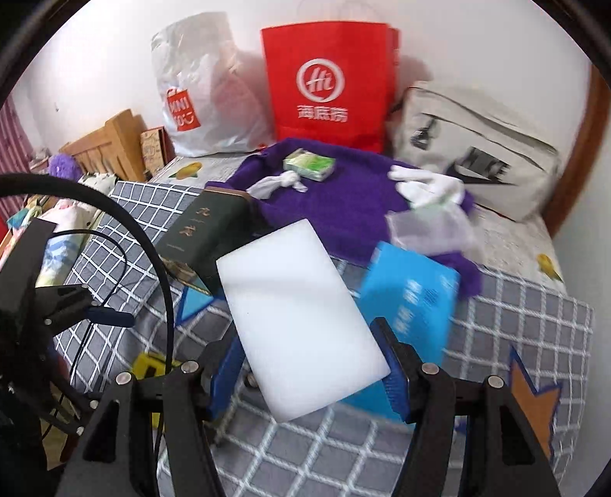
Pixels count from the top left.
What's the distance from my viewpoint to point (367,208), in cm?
About 33.5 centimeters
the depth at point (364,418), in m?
About 0.165 meters
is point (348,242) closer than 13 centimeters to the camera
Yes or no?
No
